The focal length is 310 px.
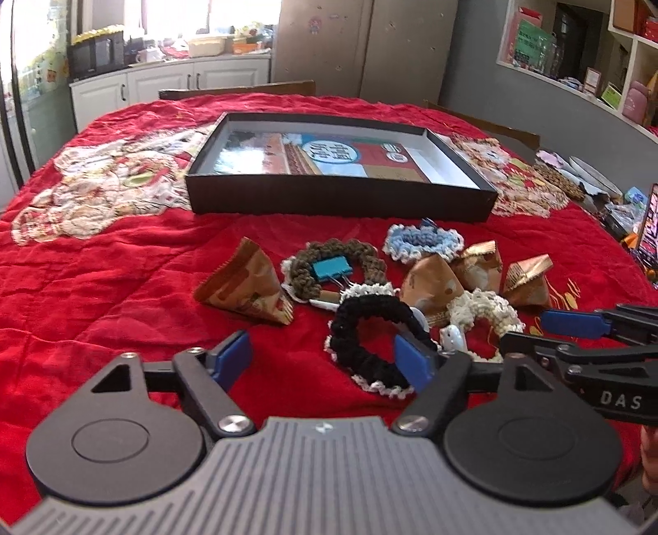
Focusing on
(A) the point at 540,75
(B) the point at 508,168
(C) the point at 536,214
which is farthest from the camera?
(A) the point at 540,75

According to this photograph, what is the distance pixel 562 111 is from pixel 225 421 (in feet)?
4.329

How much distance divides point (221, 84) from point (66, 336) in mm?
1812

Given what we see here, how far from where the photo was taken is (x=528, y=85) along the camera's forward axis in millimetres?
926

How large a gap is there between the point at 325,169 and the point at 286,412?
27.9 cm

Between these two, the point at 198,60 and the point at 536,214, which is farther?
the point at 198,60

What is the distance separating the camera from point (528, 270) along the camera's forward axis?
20.6 centimetres

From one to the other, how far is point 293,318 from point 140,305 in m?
0.107

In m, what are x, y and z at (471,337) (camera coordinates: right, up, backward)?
(0.102, -0.053, -0.192)

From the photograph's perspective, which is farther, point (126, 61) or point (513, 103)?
point (126, 61)

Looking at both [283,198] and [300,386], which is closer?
[300,386]

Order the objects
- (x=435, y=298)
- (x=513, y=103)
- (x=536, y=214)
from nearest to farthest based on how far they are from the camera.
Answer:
(x=435, y=298), (x=536, y=214), (x=513, y=103)

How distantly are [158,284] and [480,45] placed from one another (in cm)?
169.6

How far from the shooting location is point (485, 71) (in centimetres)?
113.9

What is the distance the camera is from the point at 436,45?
1.250m

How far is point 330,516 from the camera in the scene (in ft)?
0.117

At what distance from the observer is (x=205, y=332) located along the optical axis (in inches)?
6.87

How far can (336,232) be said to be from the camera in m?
0.271

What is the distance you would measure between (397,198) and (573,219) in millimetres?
349

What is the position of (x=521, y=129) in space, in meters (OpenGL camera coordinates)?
(0.838, 0.566, -1.024)

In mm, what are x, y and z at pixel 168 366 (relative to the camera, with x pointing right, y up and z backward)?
(-54, -36, -91)

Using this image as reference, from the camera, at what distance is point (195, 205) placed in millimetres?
261

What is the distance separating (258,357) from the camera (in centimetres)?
16.7
